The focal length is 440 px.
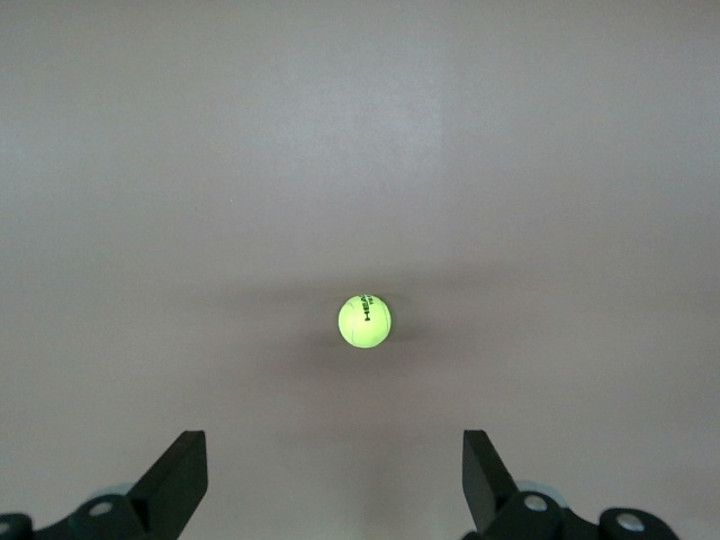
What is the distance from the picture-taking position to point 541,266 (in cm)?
57.1

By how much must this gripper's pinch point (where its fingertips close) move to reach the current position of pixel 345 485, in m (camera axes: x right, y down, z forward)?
(-0.016, 0.247, 0.473)

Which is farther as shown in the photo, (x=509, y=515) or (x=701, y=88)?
(x=701, y=88)

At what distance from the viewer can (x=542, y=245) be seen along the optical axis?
56.5 centimetres

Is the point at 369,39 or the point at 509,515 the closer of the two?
the point at 509,515

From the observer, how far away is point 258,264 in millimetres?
578

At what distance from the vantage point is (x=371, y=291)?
23.00 inches

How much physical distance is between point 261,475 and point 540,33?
0.70 m

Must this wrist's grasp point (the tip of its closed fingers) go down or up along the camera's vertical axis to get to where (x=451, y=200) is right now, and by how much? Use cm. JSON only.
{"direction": "up", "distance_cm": 15.7}

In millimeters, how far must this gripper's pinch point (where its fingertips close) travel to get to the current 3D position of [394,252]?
422

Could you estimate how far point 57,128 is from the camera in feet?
1.79

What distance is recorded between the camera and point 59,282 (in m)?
0.58

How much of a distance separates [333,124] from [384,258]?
18.1 cm

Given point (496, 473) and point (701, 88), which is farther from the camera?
point (701, 88)

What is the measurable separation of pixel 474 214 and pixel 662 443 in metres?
0.43

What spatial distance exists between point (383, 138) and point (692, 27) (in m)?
0.39

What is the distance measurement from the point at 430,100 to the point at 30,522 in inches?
21.20

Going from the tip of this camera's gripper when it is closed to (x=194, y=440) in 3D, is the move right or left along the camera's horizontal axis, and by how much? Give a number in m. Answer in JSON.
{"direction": "left", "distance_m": 0.048}

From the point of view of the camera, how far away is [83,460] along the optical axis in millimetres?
633

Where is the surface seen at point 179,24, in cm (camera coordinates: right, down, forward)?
(-22.3, -30.3, 52.2)

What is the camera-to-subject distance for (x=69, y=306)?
590 mm

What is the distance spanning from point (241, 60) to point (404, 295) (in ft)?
1.17

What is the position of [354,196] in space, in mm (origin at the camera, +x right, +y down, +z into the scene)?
(-11, -101, 561)

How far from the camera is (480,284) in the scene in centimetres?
57.7

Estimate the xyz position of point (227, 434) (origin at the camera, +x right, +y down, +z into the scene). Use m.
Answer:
(-0.196, 0.231, 0.627)
